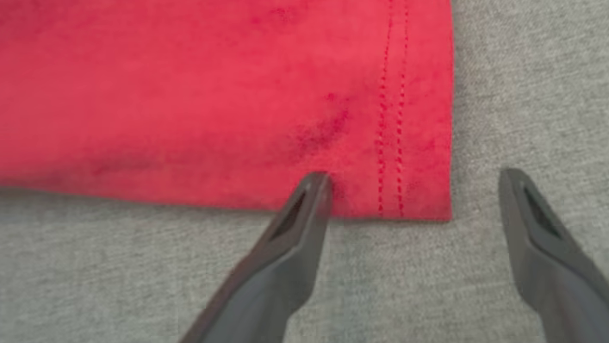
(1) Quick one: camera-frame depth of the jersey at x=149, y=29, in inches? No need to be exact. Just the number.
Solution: 6
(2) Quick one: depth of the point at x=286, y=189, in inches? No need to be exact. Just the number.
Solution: 5
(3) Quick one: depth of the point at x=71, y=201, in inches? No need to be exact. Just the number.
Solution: 6
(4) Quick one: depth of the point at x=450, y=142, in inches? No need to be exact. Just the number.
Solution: 4
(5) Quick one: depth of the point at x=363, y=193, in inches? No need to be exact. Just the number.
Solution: 4
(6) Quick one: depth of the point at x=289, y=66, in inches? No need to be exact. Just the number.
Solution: 5
